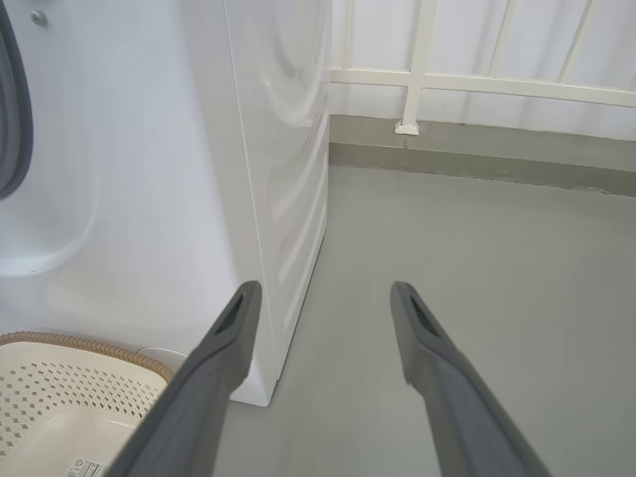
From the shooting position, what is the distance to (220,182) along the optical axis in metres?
0.210

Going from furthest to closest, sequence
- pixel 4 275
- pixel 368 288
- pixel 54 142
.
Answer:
1. pixel 368 288
2. pixel 4 275
3. pixel 54 142

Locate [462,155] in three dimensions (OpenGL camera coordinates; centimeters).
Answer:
(39.3, 22.8, -89.1)

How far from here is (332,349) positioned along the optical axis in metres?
0.507

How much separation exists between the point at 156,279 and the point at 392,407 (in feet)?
1.141

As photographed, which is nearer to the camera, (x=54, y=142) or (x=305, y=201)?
(x=54, y=142)

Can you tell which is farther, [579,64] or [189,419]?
[579,64]

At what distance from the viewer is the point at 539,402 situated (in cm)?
43.8

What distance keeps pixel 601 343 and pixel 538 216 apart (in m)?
0.346

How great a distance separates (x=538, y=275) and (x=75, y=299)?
28.77 inches

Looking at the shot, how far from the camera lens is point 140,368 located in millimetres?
341

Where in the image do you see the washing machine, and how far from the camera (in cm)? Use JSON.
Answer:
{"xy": [156, 165], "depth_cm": 19.7}

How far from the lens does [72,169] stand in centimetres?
23.8

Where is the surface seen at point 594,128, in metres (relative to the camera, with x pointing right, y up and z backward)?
(0.855, 0.340, -0.987)

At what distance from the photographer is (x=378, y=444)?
1.325 feet

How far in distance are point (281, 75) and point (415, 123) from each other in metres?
0.785

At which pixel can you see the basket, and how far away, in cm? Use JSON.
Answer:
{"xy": [24, 397], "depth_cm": 39.5}

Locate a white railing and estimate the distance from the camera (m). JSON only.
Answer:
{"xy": [487, 87], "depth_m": 0.876}

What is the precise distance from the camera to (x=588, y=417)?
1.379 feet

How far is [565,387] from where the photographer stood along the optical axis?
0.453m
